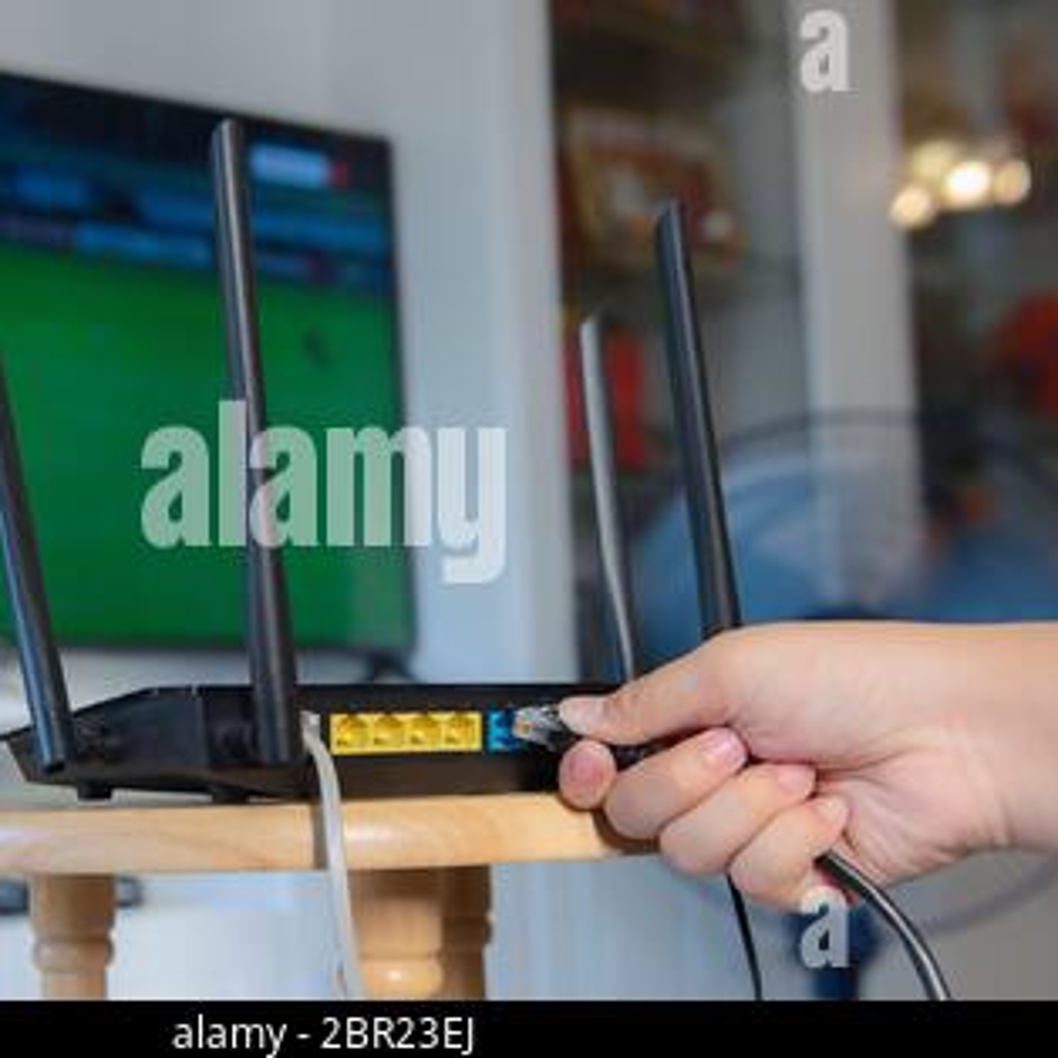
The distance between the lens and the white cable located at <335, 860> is 94.1 cm.
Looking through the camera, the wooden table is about 97.9 cm away.
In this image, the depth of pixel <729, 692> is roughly 98.3 cm.
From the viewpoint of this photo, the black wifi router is 96.2 cm away.
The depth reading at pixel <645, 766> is 98.7 cm.
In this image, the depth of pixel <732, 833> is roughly 98.0 cm.
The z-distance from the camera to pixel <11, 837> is 99.3 cm.
